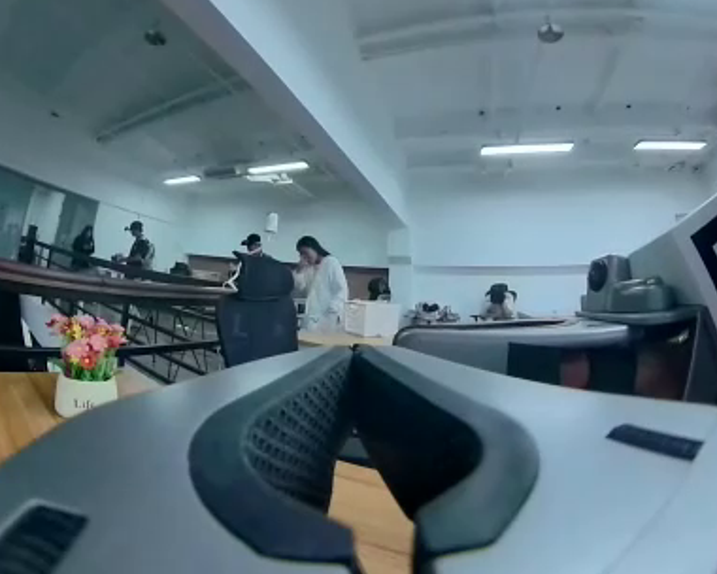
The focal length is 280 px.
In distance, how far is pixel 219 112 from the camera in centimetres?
335.0

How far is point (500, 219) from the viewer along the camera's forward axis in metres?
4.45

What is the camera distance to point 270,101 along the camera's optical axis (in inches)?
58.98

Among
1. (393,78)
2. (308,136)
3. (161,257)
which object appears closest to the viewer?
(308,136)

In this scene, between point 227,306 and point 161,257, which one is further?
point 161,257

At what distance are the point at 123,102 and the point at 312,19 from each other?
374.9 cm

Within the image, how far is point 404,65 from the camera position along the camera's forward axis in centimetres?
251.0

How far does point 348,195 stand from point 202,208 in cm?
364.0

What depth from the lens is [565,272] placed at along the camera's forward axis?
13.773 ft

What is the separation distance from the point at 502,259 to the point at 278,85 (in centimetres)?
434.1

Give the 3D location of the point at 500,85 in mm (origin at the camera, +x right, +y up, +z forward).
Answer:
(1805, 2361, 2691)

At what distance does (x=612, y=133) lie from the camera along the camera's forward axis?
3.02m

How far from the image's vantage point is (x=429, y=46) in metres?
2.13

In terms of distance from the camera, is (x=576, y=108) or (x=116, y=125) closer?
(x=576, y=108)

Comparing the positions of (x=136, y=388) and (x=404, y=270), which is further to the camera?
(x=404, y=270)

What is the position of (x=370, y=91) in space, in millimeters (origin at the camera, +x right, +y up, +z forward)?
(153, 2231, 2761)

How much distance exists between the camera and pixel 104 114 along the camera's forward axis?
322.2cm

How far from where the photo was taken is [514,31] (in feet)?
6.00

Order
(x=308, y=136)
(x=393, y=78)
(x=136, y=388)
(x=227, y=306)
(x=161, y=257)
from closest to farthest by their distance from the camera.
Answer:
(x=136, y=388)
(x=227, y=306)
(x=308, y=136)
(x=393, y=78)
(x=161, y=257)

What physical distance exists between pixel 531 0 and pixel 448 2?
2.696 feet

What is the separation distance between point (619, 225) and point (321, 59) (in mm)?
5281

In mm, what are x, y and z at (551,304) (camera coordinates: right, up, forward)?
(3163, -435, 4306)

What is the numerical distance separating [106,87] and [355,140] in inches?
153.64
